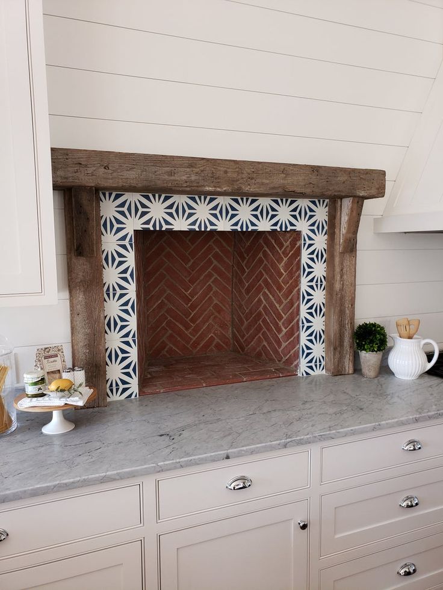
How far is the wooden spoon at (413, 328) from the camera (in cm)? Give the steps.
Edges: (412, 319), (412, 338)
True size across the line of sight: about 8.2 cm
Size in pixels = 338 - 319 = 19 px
Focal length: about 480 px
Distance from the camera = focal length * true size / size in pixels = 480 * 8.2 / 19 = 207.2 cm
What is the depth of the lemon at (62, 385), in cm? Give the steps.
Edges: (48, 385), (73, 385)
True size across the line of sight: about 7.7 cm
Size in pixels = 73 - 48 = 25 px
Distance from the camera = focal length * true size / size in pixels = 480 * 7.7 / 25 = 147.8 cm
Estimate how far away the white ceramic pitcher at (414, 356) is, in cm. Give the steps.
Edges: (387, 357), (437, 357)
True size across the line of sight: about 20.9 cm
Size in pixels = 437 - 387 = 50 px
Distance from the camera = focal length * true size / size in pixels = 480 * 20.9 / 50 = 200.6 cm
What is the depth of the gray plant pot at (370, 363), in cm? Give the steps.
Edges: (370, 352), (370, 378)
True size across the line of sight: about 11.2 cm
Size in pixels = 378 - 352 = 26 px
Distance from the camera = focal length * true size / size in pixels = 480 * 11.2 / 26 = 206.8 cm
